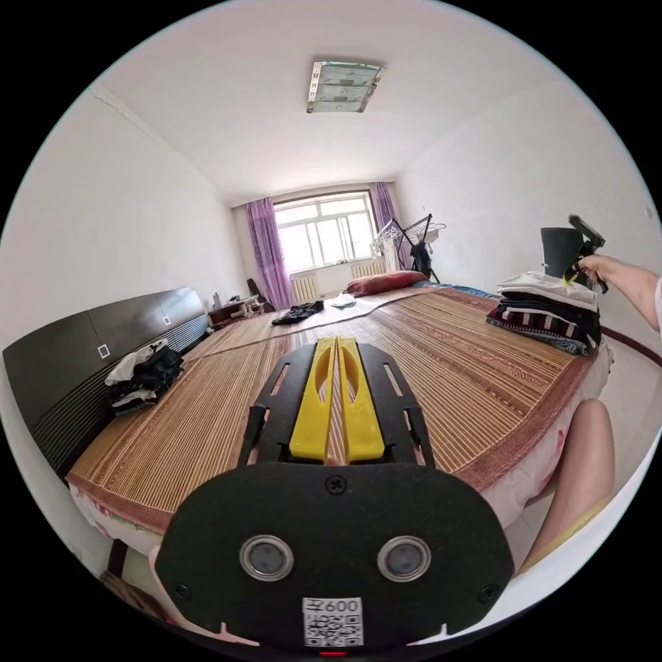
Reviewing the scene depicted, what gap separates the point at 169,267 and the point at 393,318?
2.27m

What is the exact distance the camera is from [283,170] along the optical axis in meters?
2.83

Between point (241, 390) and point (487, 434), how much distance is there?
29.83 inches

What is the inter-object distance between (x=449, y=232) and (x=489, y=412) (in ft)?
12.17

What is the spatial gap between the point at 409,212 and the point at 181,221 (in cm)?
440.4

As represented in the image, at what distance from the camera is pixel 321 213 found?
4.05 m

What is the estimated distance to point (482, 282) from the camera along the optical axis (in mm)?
2527

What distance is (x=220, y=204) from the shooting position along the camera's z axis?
300.7cm

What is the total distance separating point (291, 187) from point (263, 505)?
16.027 feet

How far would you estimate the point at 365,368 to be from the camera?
9.8cm

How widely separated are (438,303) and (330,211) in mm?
4173

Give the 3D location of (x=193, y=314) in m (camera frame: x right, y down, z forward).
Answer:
(-1.560, -0.249, 1.822)

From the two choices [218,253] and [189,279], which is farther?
[218,253]

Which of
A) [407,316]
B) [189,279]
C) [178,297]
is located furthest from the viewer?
[189,279]

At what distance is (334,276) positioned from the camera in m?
4.47

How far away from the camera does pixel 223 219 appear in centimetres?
316.2

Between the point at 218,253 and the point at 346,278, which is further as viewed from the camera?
the point at 346,278

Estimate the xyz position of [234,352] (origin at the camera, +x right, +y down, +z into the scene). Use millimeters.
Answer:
(-594, 96, 1074)

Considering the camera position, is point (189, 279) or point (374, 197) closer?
point (189, 279)

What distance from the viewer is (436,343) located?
65.1 centimetres

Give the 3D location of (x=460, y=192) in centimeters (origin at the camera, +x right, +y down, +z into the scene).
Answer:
(205.0, -233.2, 222.7)

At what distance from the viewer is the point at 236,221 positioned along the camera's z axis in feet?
12.08

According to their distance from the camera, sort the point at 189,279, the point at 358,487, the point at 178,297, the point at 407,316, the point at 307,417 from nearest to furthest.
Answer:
the point at 358,487
the point at 307,417
the point at 407,316
the point at 178,297
the point at 189,279
